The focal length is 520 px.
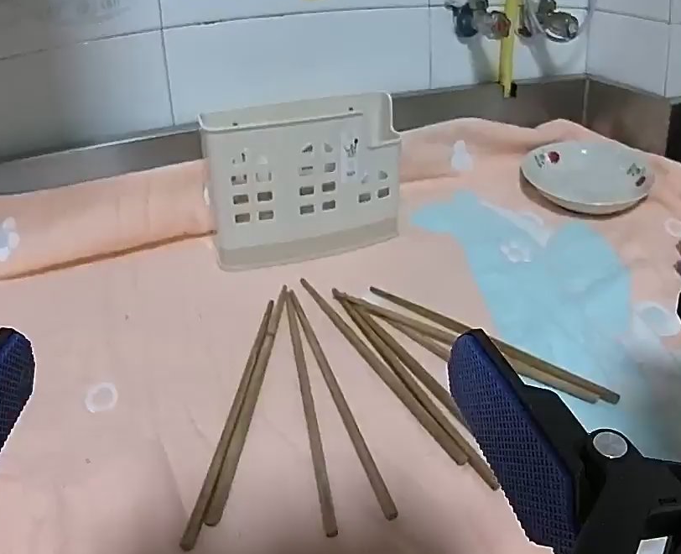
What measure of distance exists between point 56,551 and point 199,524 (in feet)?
0.28

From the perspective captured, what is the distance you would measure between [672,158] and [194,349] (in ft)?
2.27

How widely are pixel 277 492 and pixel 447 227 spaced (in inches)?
14.31

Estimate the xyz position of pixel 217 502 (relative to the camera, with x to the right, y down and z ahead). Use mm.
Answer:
(-65, 134, 278)

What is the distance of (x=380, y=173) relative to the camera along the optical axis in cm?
50.0

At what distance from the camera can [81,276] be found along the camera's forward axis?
0.47m

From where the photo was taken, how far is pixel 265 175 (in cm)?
45.1

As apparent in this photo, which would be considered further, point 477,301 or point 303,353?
point 477,301

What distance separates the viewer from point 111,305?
1.424 ft

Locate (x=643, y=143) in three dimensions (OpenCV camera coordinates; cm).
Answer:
(46.7, -17.2, 66.7)

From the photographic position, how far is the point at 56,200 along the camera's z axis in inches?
18.47

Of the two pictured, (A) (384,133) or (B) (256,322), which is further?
(A) (384,133)

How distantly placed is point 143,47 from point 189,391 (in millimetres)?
350

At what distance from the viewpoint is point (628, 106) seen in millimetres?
675

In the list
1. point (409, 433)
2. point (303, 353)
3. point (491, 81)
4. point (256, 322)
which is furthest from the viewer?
point (491, 81)

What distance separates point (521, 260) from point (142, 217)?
1.278 feet

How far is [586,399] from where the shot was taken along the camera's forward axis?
34.1 cm

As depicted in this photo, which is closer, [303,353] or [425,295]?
[303,353]

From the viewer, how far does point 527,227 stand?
0.56m

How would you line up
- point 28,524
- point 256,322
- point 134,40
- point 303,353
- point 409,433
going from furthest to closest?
point 134,40 → point 256,322 → point 303,353 → point 409,433 → point 28,524

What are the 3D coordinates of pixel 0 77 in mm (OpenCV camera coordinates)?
(-342, -195, 413)

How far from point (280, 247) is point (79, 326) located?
0.20m

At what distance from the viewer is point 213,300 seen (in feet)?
1.48
